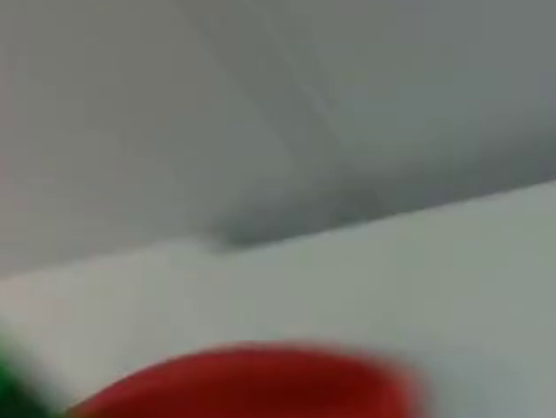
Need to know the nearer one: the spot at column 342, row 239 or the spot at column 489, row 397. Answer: the spot at column 489, row 397
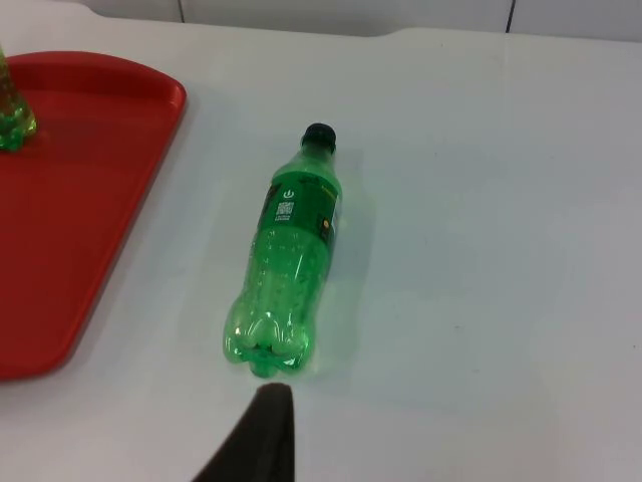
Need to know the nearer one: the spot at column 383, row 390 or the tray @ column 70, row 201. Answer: the spot at column 383, row 390
